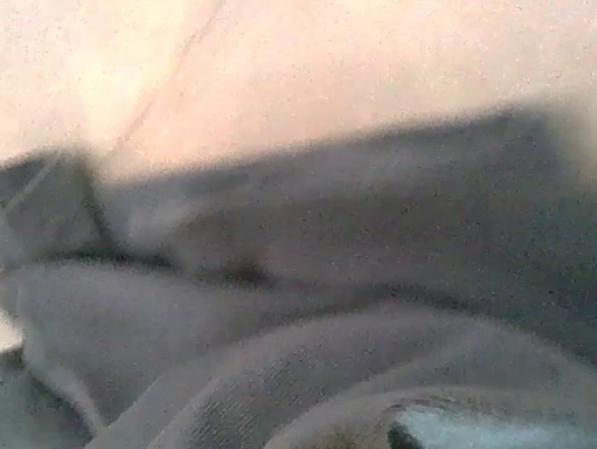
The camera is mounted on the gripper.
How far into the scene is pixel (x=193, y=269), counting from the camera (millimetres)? 195 millimetres
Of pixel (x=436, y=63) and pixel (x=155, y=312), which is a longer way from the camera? pixel (x=155, y=312)
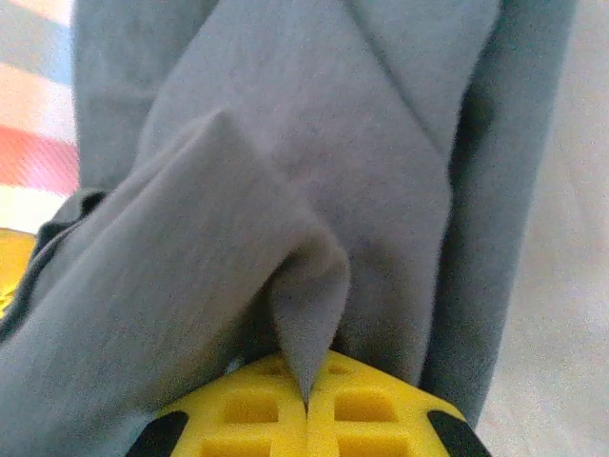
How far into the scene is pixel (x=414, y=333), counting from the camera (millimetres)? 104 millimetres
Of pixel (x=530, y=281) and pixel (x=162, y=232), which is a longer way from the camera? pixel (x=530, y=281)
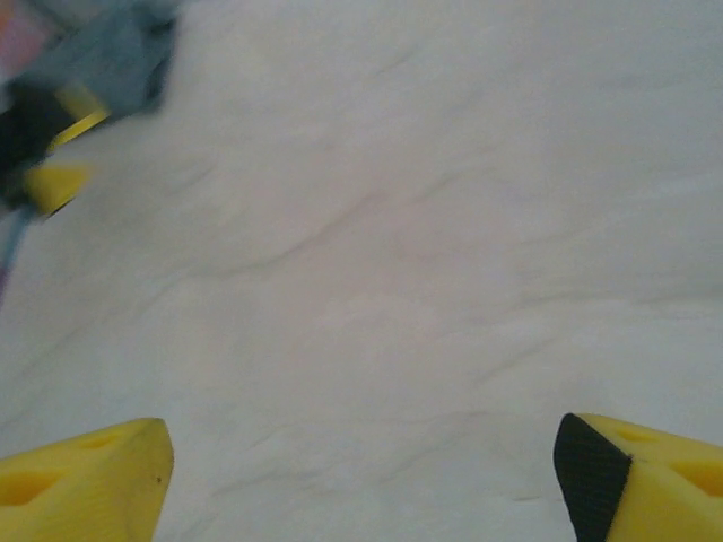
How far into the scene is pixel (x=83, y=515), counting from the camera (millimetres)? 67 millimetres
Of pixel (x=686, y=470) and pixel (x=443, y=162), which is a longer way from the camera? pixel (x=443, y=162)
